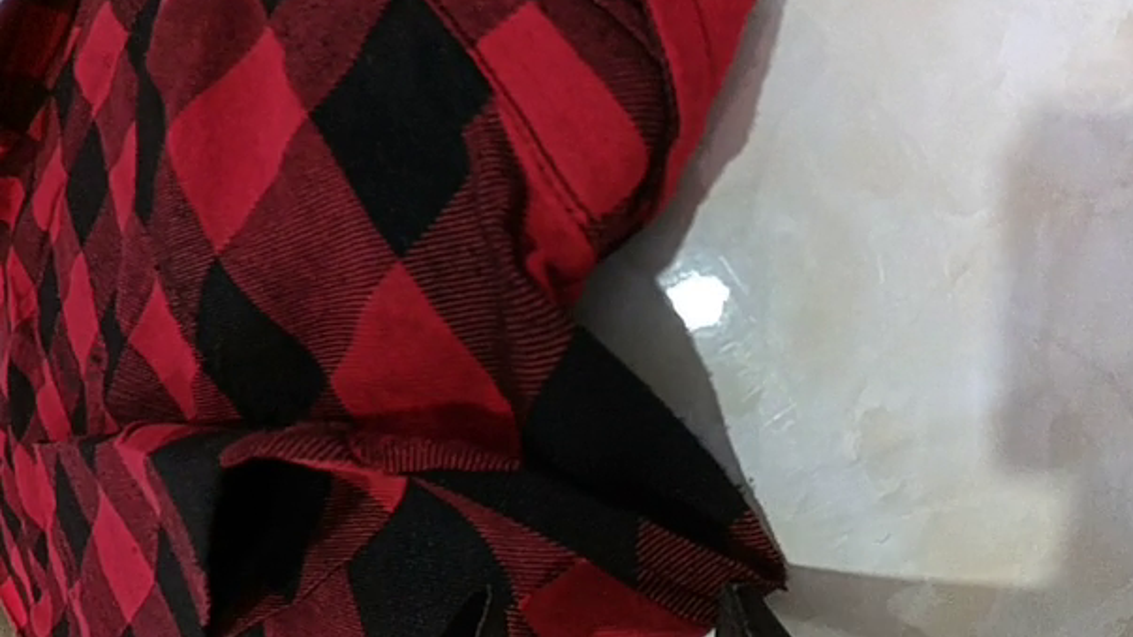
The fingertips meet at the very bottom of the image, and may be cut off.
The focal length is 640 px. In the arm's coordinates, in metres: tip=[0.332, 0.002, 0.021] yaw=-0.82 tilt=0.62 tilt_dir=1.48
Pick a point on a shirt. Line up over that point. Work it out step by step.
Shirt: pixel (622, 572)
Where the gripper would land: (613, 616)
Gap right in the picture ≈ 0.001 m
Gap up in the picture ≈ 0.009 m
Picture right, in the arm's axes = (cos(yaw), sin(yaw)) = (cos(-0.82), sin(-0.82)) = (0.682, -0.731)
Picture up, in the arm's axes = (-sin(yaw), cos(yaw)) = (0.731, 0.682)
Move = gap right × picture right + gap up × picture up = 0.001 × (0.682, -0.731) + 0.009 × (0.731, 0.682) = (0.007, 0.005) m
New position = tip + move = (0.332, 0.002) + (0.007, 0.005) = (0.339, 0.007) m
Length of the move = √(0.007² + 0.005²) = 0.009 m
Lined up to begin with (within 0.02 m)? 0.009 < 0.02, so yes
